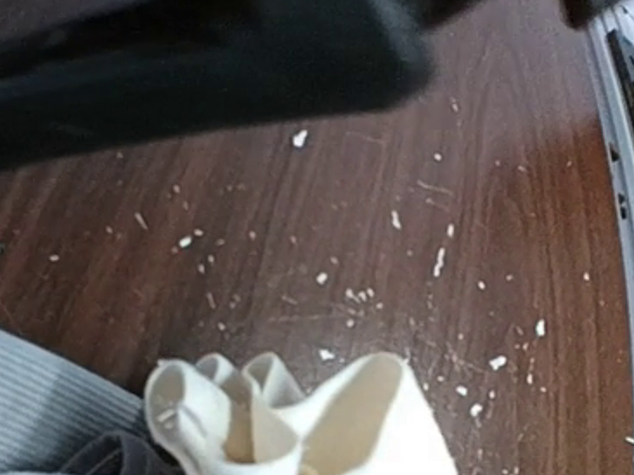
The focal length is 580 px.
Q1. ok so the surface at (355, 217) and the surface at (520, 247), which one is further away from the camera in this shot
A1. The surface at (520, 247), it's more distant.

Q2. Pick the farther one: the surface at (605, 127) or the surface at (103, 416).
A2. The surface at (605, 127) lies farther out.

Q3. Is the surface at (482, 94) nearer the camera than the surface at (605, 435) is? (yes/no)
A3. no

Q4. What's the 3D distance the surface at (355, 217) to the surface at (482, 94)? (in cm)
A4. approx 12.9 cm

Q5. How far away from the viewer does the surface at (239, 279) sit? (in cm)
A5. I'd estimate 16.1 cm.

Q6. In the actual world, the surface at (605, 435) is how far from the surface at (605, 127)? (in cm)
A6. Close to 21.9 cm.

